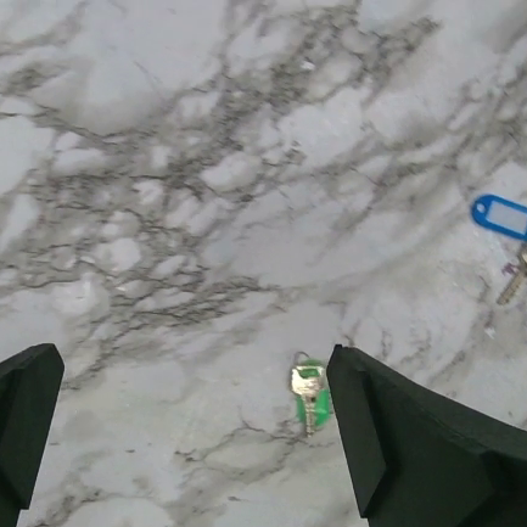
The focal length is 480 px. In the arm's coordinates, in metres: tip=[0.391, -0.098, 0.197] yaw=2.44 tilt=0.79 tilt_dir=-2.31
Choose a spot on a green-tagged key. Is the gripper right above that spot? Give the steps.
Green-tagged key: pixel (307, 376)
Going straight down, the gripper lands at: (198, 304)
Gap right in the picture ≈ 0.076 m
Gap up in the picture ≈ -0.052 m
Picture right, in the arm's axes = (cos(yaw), sin(yaw)) = (cos(2.44), sin(2.44)) = (-0.764, 0.645)
Picture up, in the arm's axes = (-sin(yaw), cos(yaw)) = (-0.645, -0.764)
Move = gap right × picture right + gap up × picture up = 0.076 × (-0.764, 0.645) + (-0.052) × (-0.645, -0.764) = (-0.025, 0.089) m
Target = tip + move = (0.391, -0.098) + (-0.025, 0.089) = (0.366, -0.009) m
Length of the move = √((-0.025)² + 0.089²) = 0.092 m
Lined up (within 0.02 m)? 0.092 ≥ 0.02, so no
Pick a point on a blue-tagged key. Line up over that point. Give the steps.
Blue-tagged key: pixel (513, 219)
Going straight down, the gripper lands at: (198, 304)
Gap right in the picture ≈ 0.217 m
Gap up in the picture ≈ 0.056 m
Picture right, in the arm's axes = (cos(yaw), sin(yaw)) = (cos(2.44), sin(2.44)) = (-0.764, 0.645)
Picture up, in the arm's axes = (-sin(yaw), cos(yaw)) = (-0.645, -0.764)
Move = gap right × picture right + gap up × picture up = 0.217 × (-0.764, 0.645) + 0.056 × (-0.645, -0.764) = (-0.202, 0.097) m
Target = tip + move = (0.391, -0.098) + (-0.202, 0.097) = (0.189, -0.001) m
Length of the move = √((-0.202)² + 0.097²) = 0.224 m
Lined up to begin with (within 0.02 m)? 0.224 ≥ 0.02, so no
